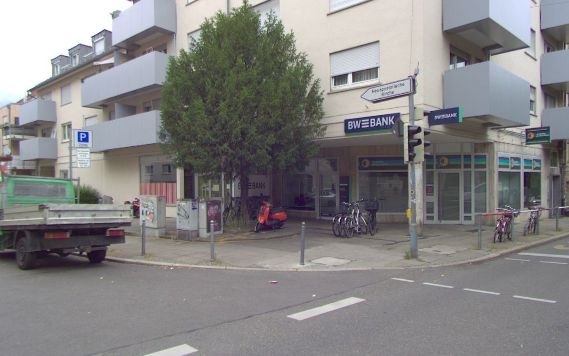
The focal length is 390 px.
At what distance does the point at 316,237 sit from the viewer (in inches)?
491

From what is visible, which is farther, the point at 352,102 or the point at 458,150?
the point at 458,150

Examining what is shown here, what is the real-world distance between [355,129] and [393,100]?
1.55 m

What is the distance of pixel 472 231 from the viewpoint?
14.8 m

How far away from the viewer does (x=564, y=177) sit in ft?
82.1

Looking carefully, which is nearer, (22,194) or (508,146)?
(22,194)

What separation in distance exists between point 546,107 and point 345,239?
1688 centimetres

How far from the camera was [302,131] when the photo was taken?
43.1 ft

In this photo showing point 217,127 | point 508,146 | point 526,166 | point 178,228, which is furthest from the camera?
point 526,166

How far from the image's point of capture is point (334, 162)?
21.7m

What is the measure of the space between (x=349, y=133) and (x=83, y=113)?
21.3 m

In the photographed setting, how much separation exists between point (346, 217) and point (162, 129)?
6.59 m

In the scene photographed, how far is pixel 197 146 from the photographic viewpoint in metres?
11.3

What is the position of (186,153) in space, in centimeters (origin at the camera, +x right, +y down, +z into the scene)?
(-310, -75, 1205)

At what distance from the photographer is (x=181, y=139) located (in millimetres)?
13026

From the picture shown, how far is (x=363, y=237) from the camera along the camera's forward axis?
12494 millimetres

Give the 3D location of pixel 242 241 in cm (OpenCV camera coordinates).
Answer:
(-128, 183, 1166)

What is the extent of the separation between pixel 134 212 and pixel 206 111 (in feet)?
14.0

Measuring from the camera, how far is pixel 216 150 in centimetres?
1152

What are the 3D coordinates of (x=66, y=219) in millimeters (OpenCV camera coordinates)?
(-4457, 809, 7610)

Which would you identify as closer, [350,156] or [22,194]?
[22,194]

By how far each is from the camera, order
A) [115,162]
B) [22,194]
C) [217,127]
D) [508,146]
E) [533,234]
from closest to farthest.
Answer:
[22,194] → [217,127] → [533,234] → [508,146] → [115,162]

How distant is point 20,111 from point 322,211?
28043 mm
